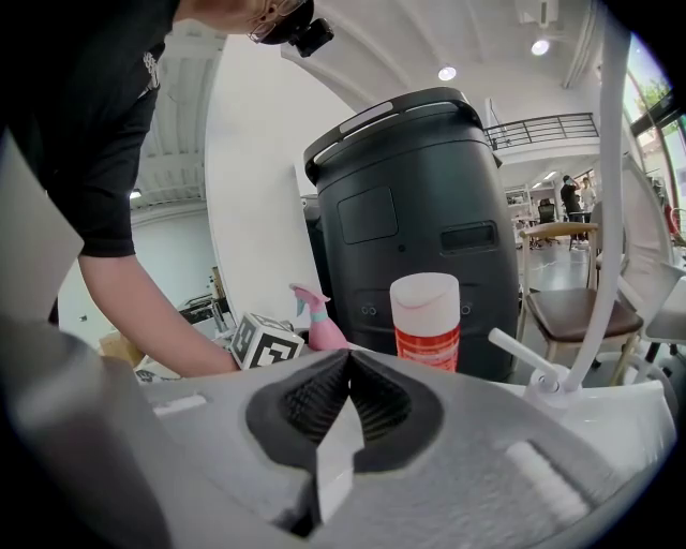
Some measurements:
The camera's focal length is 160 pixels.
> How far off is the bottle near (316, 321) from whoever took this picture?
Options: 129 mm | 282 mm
282 mm
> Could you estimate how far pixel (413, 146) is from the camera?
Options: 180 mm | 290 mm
290 mm
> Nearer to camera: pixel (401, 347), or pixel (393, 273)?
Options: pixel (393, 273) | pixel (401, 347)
pixel (401, 347)
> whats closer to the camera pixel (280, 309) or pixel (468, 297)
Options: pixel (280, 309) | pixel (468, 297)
pixel (468, 297)
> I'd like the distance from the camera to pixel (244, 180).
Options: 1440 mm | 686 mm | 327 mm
327 mm
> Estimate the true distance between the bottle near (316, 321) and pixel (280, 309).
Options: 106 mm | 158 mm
158 mm
